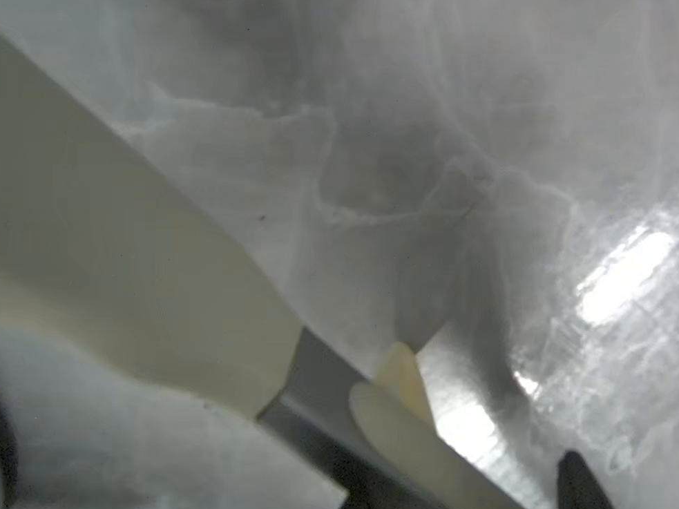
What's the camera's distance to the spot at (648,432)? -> 10.3 cm
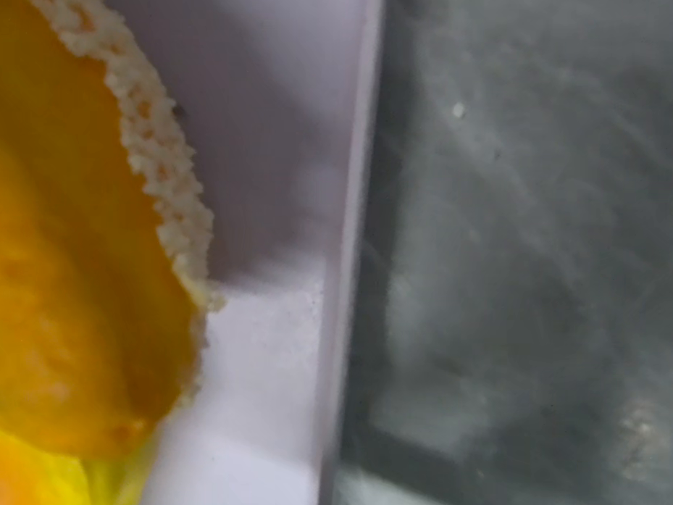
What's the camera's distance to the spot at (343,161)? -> 9.4 cm
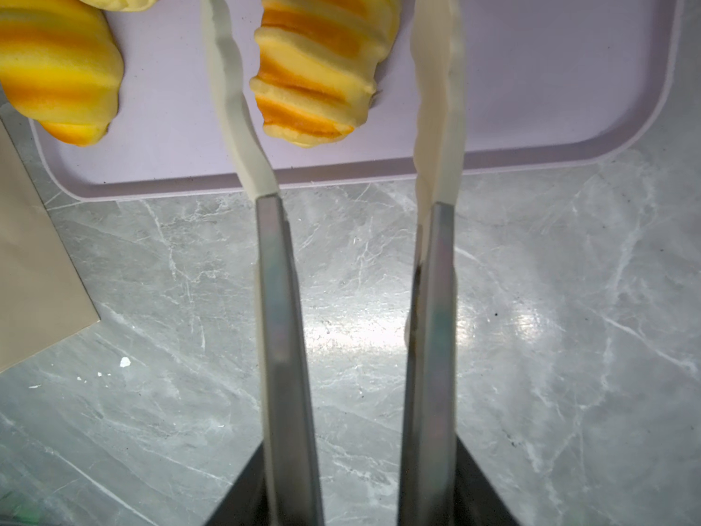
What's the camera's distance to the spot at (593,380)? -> 19.6 cm
